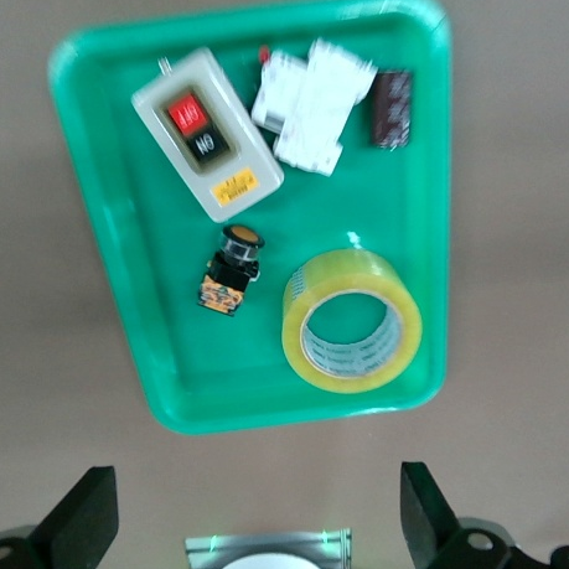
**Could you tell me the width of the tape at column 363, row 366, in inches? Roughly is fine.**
4 in, roughly.

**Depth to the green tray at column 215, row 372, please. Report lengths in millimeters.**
Roughly 445 mm.

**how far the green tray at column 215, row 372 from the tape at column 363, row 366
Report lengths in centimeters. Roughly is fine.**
It's about 14 cm.

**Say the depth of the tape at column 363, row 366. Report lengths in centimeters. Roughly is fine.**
The tape at column 363, row 366 sits about 40 cm away.

